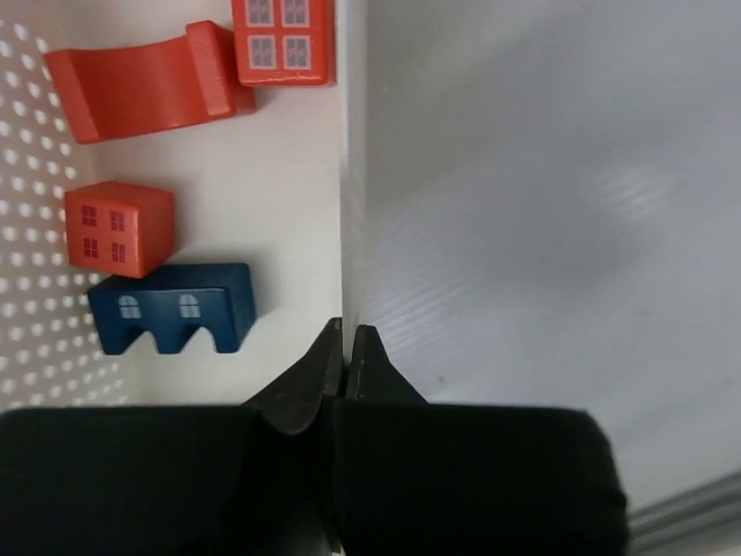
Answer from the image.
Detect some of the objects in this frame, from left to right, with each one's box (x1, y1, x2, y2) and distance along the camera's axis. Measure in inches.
red curved toy block: [44, 21, 256, 144]; 6.3 in
orange toy block: [65, 181, 175, 278]; 6.8 in
blue toy block: [88, 263, 256, 354]; 7.1 in
orange toy block: [232, 0, 336, 86]; 5.7 in

